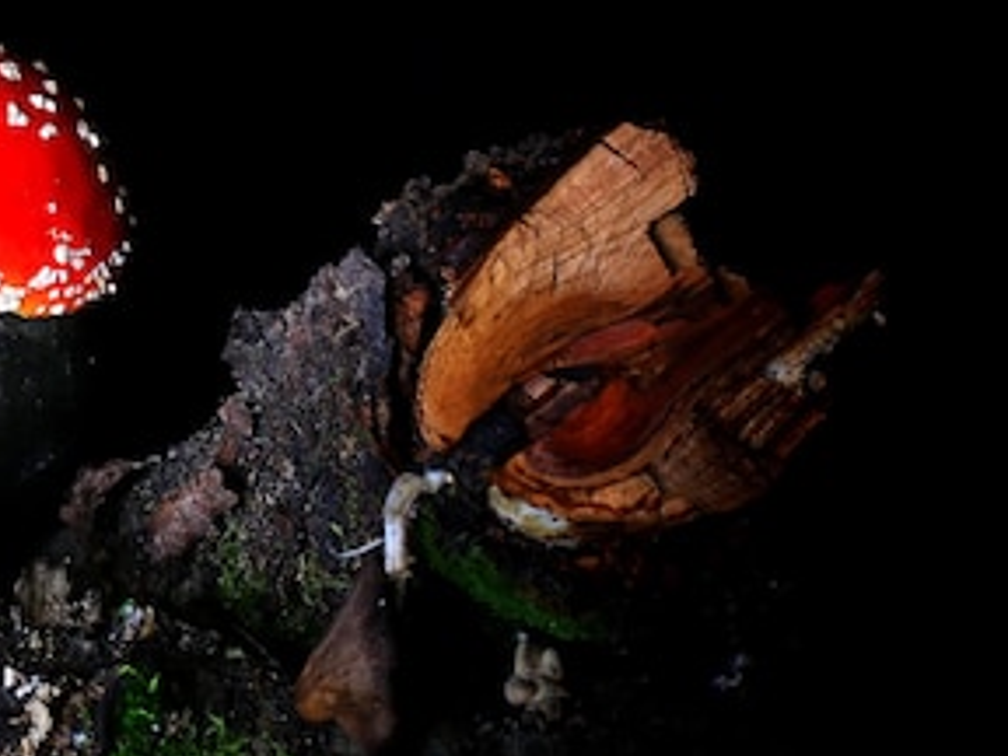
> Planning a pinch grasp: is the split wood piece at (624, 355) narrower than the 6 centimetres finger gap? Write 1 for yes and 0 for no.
0
